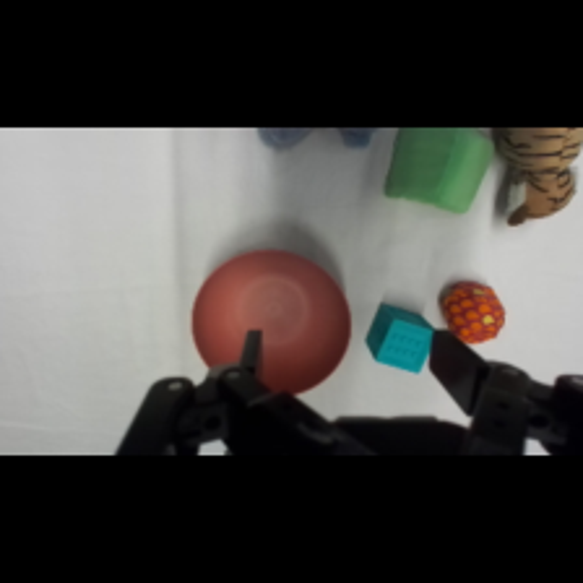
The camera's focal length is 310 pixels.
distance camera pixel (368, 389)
Somewhere near 43.0 cm.

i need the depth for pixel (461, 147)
The camera is 30.1 cm from pixel (461, 147).

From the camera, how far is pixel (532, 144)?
I'd say 29.5 cm.

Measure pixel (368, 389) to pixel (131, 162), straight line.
About 40.5 cm, straight-line.

